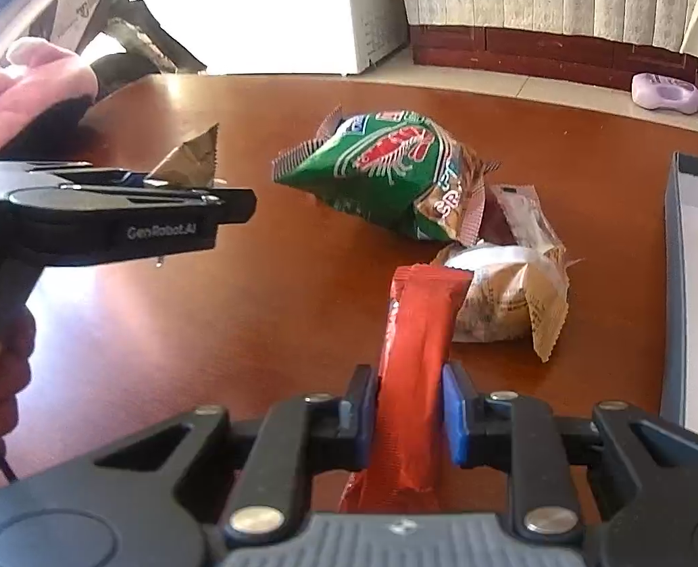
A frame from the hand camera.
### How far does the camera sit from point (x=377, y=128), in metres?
Approx. 0.29 m.

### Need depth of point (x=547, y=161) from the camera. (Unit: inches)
Approx. 15 in.

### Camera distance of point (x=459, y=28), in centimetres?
Approx. 173 cm.

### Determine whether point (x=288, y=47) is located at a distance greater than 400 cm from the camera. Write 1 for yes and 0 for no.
0

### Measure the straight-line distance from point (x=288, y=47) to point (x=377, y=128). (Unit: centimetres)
Approx. 189 cm.

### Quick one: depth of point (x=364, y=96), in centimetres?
Approx. 53 cm.

